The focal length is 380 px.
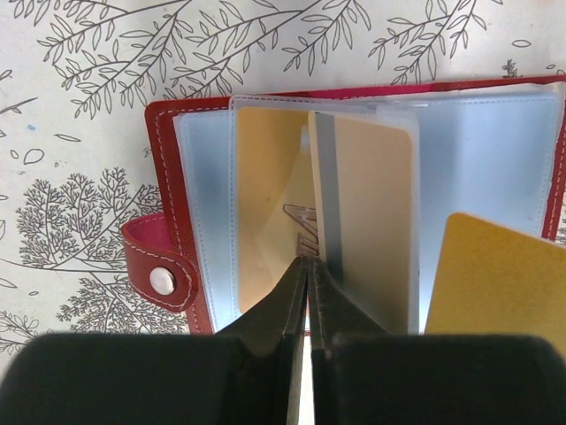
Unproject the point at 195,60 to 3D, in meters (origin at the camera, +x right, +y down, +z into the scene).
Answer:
(-0.030, -0.052, 0.134)

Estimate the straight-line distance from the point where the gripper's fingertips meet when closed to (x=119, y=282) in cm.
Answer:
8.0

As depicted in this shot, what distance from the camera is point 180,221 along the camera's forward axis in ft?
0.479

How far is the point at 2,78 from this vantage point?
5.40 inches

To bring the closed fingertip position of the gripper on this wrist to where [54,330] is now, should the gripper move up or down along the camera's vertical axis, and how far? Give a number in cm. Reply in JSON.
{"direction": "down", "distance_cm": 3.1}

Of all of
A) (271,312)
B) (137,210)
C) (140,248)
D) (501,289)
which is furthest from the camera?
(137,210)

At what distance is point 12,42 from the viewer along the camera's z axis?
13.3 cm

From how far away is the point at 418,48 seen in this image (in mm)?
132

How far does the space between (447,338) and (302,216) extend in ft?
0.354

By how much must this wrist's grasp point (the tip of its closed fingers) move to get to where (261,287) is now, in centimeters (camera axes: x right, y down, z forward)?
(-1.9, 1.0, 0.5)

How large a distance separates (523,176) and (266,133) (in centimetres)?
9.8

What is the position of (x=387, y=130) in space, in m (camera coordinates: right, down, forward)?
(0.028, -0.022, 0.099)

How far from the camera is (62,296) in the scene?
0.166 metres

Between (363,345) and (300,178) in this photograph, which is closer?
(363,345)

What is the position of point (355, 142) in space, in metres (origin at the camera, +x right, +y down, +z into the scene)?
(0.022, -0.021, 0.112)

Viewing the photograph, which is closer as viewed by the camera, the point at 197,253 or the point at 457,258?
the point at 457,258

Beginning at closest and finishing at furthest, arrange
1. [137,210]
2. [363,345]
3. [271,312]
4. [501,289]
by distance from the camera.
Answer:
[363,345] < [501,289] < [271,312] < [137,210]

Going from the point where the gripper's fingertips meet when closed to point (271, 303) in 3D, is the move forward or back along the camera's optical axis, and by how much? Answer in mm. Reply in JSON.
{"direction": "back", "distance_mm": 52}

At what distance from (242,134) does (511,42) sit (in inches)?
4.03

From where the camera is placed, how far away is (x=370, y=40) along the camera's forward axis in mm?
131

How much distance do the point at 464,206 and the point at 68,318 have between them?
0.561 ft

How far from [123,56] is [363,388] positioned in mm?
138

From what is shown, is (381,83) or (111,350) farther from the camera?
(381,83)

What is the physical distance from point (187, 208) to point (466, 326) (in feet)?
0.337

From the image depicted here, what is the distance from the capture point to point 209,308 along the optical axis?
0.159 m

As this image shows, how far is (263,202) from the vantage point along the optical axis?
0.142 meters

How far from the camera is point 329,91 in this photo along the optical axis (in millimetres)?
135
